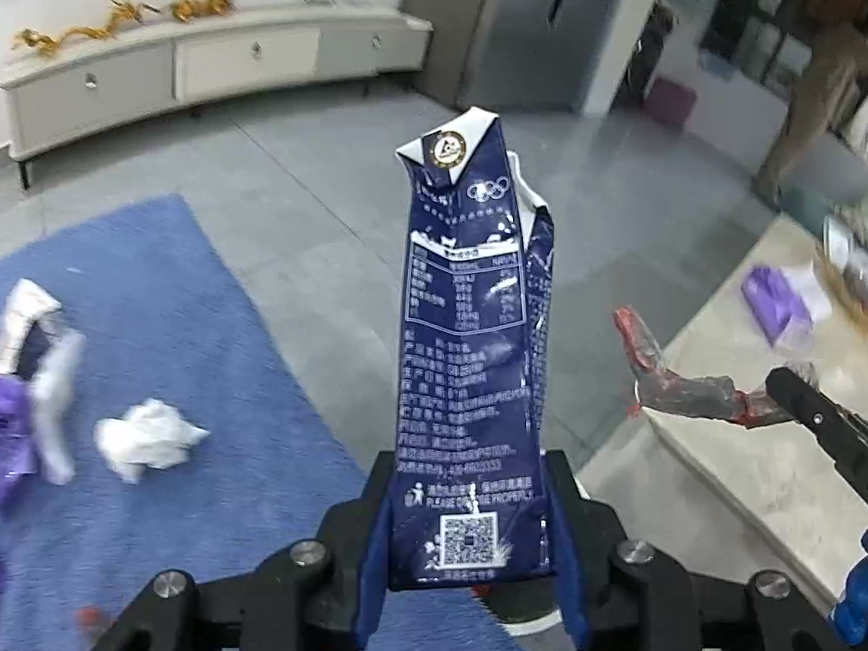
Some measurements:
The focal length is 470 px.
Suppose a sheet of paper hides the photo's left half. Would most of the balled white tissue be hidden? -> Yes.
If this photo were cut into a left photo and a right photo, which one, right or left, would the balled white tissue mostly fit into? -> Left.
